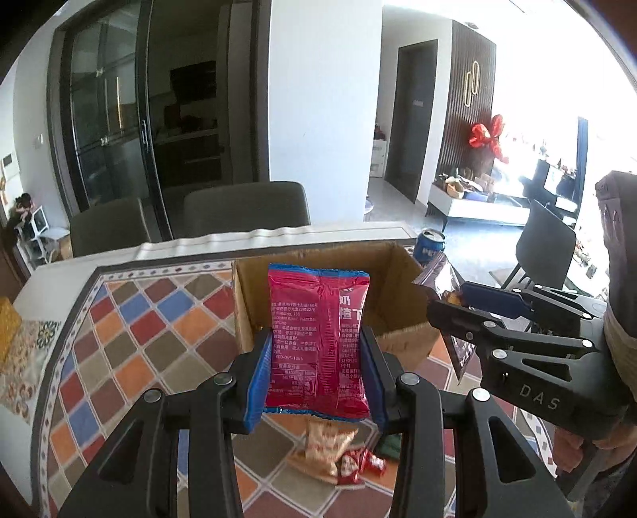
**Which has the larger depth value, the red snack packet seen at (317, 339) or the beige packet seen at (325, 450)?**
the beige packet

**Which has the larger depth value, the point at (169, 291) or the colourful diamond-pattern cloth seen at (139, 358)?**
the point at (169, 291)

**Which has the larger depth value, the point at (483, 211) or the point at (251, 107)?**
the point at (483, 211)

